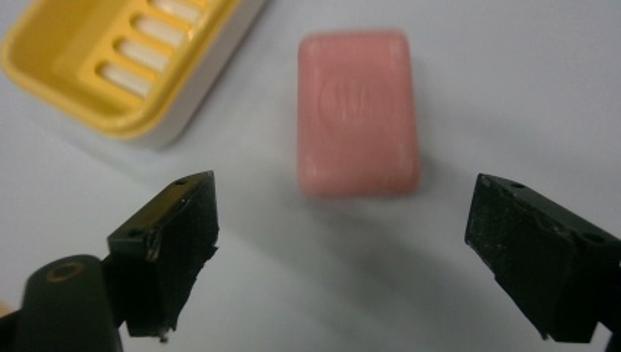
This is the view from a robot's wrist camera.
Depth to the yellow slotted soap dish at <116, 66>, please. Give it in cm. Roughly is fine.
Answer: 17 centimeters.
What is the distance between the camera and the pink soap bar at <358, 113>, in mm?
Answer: 139 millimeters.
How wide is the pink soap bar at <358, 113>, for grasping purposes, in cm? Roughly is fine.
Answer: 5 centimeters.
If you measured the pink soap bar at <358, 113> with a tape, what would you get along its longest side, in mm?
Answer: 76 millimeters.
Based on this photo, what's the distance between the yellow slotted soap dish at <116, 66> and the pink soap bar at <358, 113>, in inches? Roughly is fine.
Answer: 5 inches.
